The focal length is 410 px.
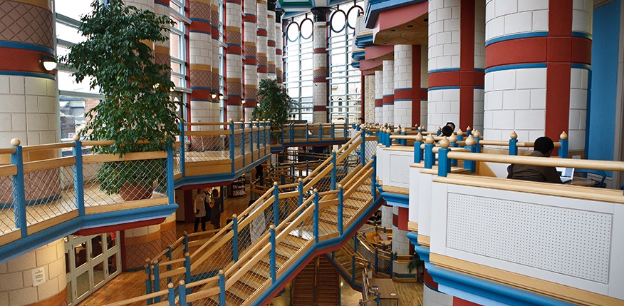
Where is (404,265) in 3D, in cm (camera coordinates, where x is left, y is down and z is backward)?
(-324, 395, -1434)

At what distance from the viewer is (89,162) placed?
6.00 meters

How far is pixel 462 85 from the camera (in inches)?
341

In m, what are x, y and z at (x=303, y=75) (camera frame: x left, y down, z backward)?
(0.72, -6.81, -35.88)

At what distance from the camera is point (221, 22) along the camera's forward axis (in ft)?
68.5

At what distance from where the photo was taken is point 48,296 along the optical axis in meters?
6.66

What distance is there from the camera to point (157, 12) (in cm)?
1162

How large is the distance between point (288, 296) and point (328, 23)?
82.0 ft

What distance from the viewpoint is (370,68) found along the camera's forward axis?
69.7ft

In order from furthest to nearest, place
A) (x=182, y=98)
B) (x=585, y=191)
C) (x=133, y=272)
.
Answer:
1. (x=182, y=98)
2. (x=133, y=272)
3. (x=585, y=191)

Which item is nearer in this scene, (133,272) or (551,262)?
(551,262)

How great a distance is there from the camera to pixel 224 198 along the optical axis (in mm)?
19087

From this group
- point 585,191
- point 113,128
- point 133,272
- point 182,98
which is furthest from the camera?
point 182,98

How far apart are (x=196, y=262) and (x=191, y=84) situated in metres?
9.18

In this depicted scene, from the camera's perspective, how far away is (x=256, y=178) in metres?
22.2

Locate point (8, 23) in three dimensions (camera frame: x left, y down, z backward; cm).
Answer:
(448, -191, -606)

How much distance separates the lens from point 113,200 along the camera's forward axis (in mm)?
6320

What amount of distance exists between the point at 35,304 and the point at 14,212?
263cm

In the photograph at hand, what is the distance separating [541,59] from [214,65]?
14.2m

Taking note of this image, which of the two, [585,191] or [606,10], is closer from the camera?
[585,191]

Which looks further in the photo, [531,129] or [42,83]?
[42,83]

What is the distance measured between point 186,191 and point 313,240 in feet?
29.3

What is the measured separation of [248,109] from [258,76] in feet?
12.0
